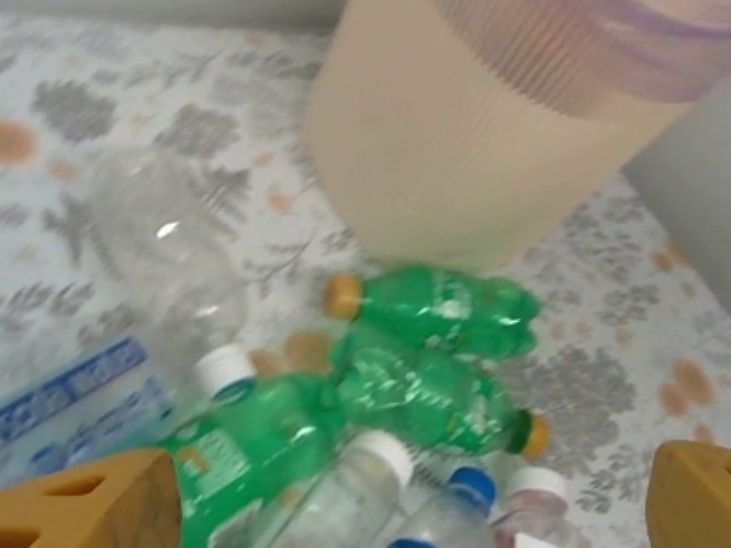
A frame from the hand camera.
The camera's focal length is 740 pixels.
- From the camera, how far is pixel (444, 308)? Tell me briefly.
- Pixel (444, 308) has a depth from the camera of 0.497 m.
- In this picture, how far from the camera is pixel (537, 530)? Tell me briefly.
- In camera coordinates, pixel (537, 530) has a depth of 0.452 m.
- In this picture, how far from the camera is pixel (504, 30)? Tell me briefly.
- The photo places pixel (504, 30) at a depth of 0.409 m.
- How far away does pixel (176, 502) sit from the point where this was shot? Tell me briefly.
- The distance from the camera to pixel (176, 502) is 0.099 m.
